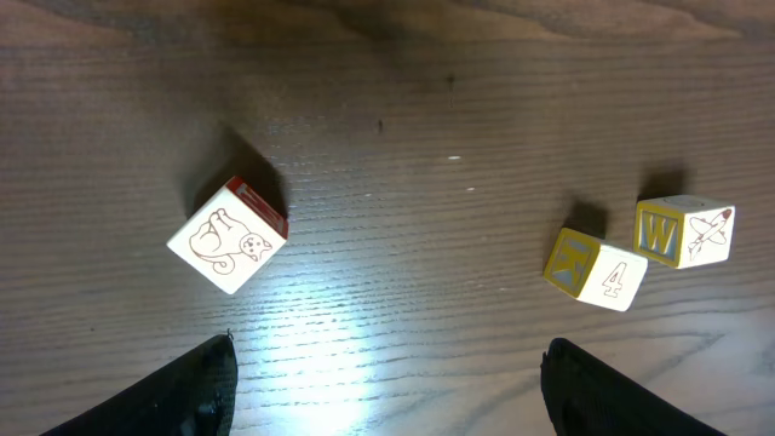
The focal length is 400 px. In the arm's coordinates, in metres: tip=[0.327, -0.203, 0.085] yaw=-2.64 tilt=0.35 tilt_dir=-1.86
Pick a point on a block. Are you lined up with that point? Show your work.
Block: pixel (233, 235)
Where the gripper would land: (338, 249)
Gap right in the picture ≈ -0.041 m
Gap up in the picture ≈ 0.017 m
Picture right, in the arm's axes = (cos(yaw), sin(yaw)) = (cos(-2.64), sin(-2.64)) = (-0.877, -0.481)
Picture up, in the arm's axes = (-sin(yaw), cos(yaw)) = (0.481, -0.877)
Move = gap right · picture right + gap up · picture up = -0.041 · (-0.877, -0.481) + 0.017 · (0.481, -0.877) = (0.044, 0.005) m
Target = tip + move = (0.327, -0.203) + (0.044, 0.005) = (0.371, -0.198) m
Length of the move = √(0.044² + 0.005²) = 0.044 m
Lined up (within 0.02 m)? 0.044 ≥ 0.02, so no
